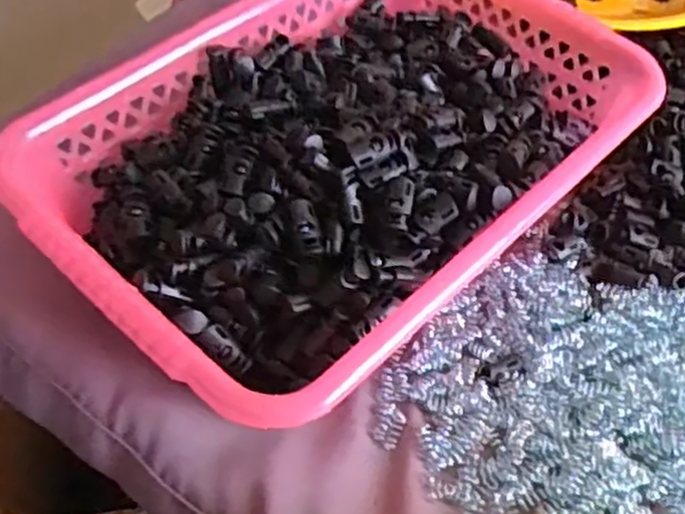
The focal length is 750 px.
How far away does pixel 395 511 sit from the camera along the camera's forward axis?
0.337 meters

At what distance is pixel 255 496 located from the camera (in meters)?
0.341

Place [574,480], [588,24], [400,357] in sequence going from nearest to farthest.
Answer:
[574,480] → [400,357] → [588,24]

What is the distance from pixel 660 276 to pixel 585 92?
0.124 m

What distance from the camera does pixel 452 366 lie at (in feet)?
1.233

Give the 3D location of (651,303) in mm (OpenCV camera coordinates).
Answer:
(165, 25, 388)

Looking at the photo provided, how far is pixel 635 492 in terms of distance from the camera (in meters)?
0.330

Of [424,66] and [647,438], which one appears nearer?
[647,438]

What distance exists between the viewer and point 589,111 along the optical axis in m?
0.447

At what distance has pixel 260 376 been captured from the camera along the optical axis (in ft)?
1.193

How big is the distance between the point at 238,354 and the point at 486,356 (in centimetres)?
12.3

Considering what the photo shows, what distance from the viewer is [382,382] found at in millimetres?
374

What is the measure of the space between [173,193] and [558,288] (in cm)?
20.6

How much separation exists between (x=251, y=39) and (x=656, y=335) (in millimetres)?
283

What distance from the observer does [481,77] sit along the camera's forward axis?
1.436ft

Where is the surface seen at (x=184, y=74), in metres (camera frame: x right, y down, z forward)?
(-0.085, -0.099, 0.432)

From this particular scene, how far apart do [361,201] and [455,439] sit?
0.122m

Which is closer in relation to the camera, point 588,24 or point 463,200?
point 463,200

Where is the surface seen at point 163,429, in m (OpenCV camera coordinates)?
(-0.084, 0.082, 0.367)

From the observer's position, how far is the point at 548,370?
14.46 inches

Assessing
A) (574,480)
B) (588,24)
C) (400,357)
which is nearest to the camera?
(574,480)

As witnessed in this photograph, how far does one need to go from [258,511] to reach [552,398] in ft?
0.487

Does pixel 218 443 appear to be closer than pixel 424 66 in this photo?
Yes
